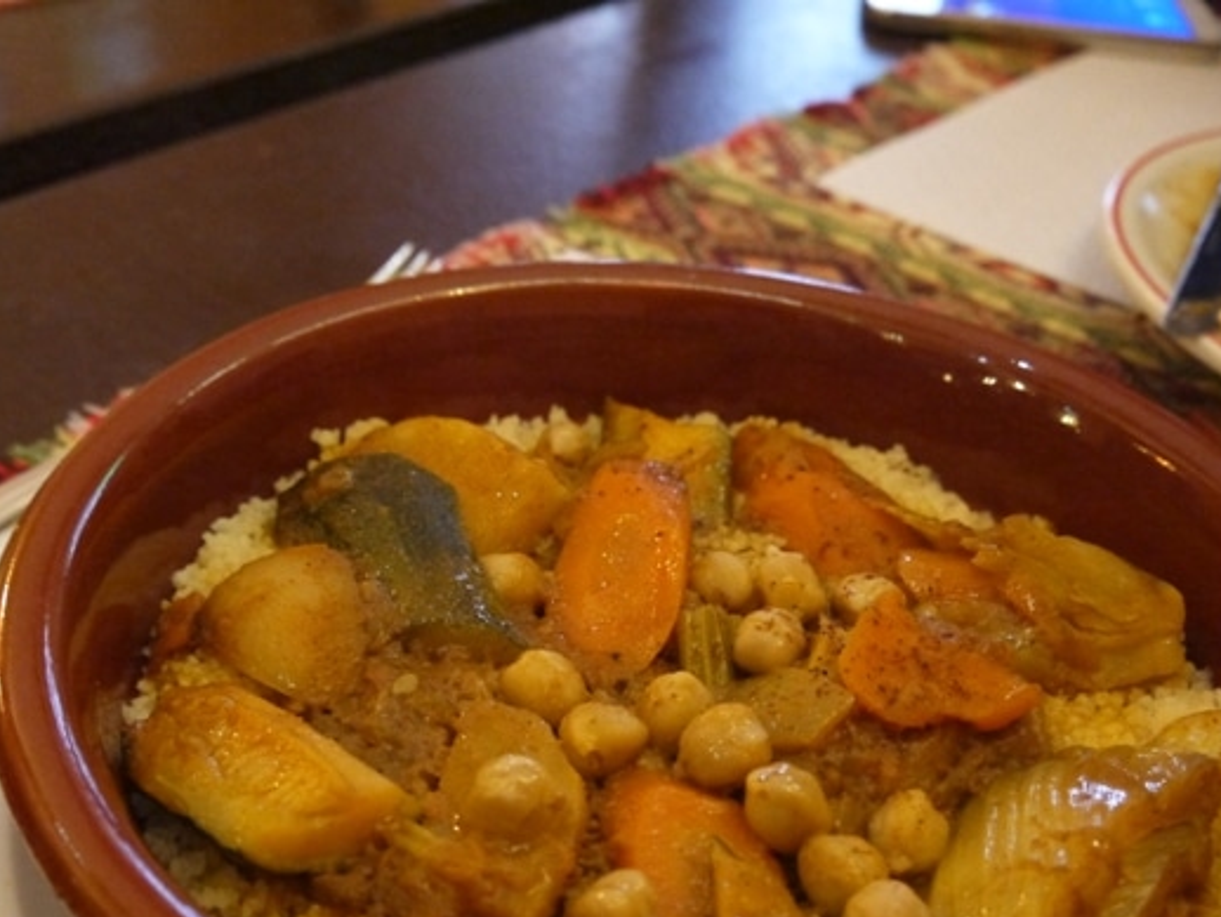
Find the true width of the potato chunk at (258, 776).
About 2.2 cm
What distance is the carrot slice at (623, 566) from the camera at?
About 40.0 cm
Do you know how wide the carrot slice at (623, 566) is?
About 2.2 cm
